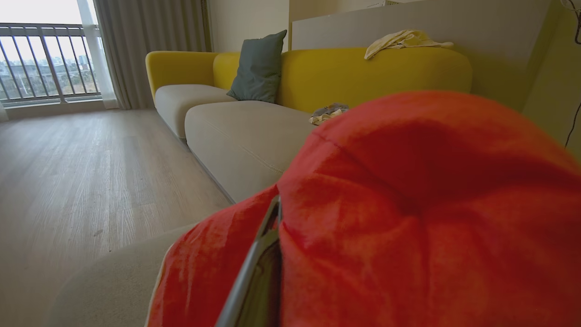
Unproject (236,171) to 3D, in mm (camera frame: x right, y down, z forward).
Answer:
(-191, 29, 804)

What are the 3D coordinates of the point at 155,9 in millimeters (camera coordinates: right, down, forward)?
(-1606, -1833, 2642)

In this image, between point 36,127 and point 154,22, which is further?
point 154,22

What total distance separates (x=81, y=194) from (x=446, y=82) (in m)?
1.650

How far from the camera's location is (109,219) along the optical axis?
91.6 centimetres

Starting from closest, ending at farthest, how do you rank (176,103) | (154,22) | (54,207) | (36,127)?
1. (54,207)
2. (176,103)
3. (36,127)
4. (154,22)

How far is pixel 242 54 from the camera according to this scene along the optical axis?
62.58 inches

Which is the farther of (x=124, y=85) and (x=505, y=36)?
(x=124, y=85)

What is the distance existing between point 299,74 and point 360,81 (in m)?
0.404

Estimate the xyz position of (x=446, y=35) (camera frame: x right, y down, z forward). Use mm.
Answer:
(672, -551, 966)

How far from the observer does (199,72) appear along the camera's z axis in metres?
2.378

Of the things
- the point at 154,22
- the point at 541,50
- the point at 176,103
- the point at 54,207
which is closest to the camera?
the point at 541,50

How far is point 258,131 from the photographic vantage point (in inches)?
32.71

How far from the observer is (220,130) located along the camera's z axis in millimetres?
925

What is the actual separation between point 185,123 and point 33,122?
214.2cm

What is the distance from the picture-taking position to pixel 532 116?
0.850 metres

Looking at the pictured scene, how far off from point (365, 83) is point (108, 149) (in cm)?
172.6

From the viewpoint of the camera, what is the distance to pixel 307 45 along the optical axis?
1.640 m

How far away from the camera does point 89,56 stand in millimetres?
2545

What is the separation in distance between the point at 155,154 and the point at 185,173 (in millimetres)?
389

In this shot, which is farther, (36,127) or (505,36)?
(36,127)

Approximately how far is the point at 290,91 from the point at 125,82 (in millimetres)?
2463

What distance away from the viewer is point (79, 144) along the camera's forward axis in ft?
5.403
